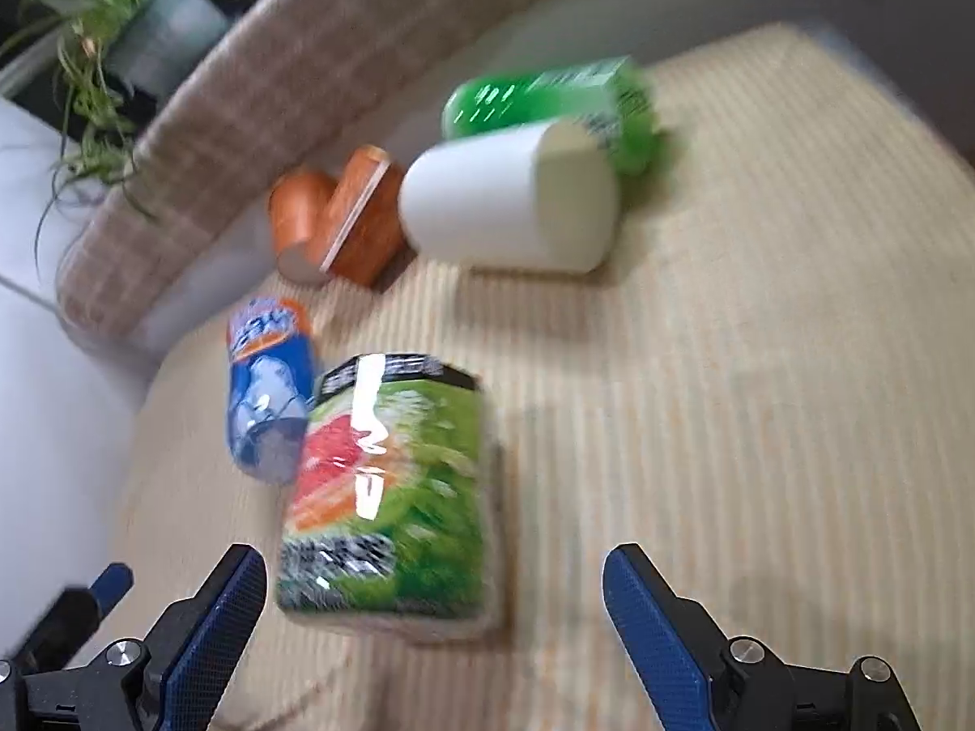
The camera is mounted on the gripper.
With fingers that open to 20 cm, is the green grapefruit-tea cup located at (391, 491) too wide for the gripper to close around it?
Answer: No.
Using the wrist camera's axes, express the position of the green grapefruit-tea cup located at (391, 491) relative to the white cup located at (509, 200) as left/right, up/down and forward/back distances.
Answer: Left 4.7 cm, down 11.7 cm, back 3.5 cm.
